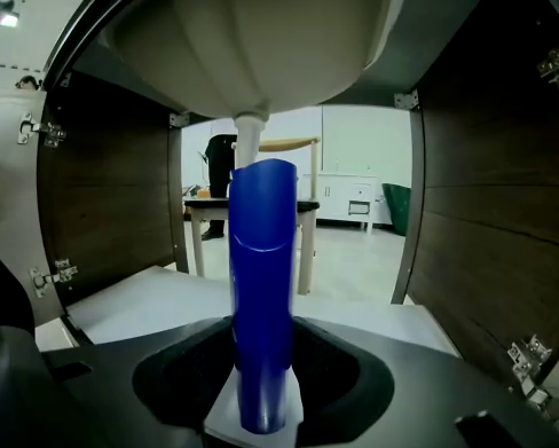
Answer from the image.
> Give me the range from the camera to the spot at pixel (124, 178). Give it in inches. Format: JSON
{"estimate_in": 13.4}
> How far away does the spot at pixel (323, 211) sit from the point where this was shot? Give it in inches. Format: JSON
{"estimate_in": 88.0}
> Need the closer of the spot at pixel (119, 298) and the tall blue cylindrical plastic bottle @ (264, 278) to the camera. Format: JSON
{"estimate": "tall blue cylindrical plastic bottle @ (264, 278)"}
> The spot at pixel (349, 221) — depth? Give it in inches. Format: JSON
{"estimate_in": 98.9}
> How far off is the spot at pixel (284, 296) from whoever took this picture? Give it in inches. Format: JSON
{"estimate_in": 3.2}
